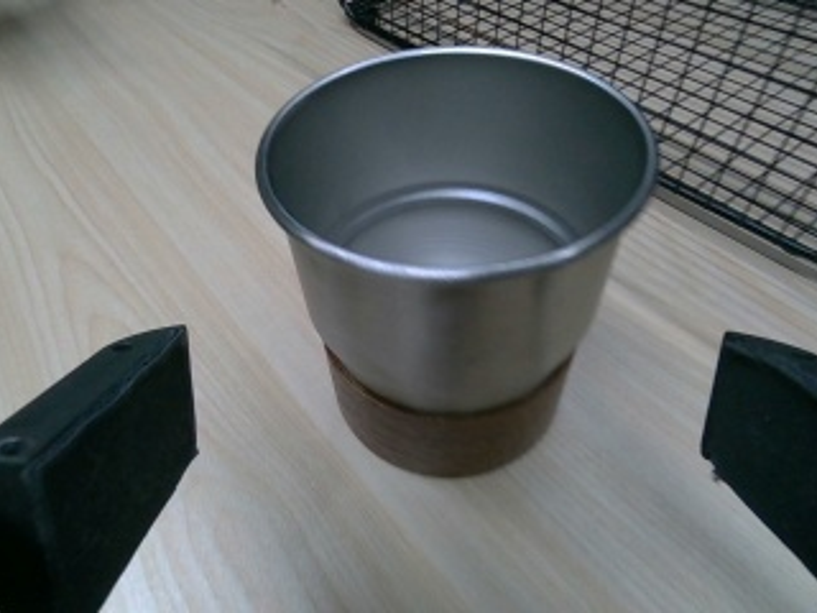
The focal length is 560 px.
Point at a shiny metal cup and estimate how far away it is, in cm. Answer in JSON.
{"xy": [458, 159], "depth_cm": 15.3}
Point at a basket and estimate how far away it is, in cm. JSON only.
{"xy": [785, 159], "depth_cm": 23.1}
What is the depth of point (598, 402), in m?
0.165
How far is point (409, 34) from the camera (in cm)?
32.8
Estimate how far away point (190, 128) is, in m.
0.279
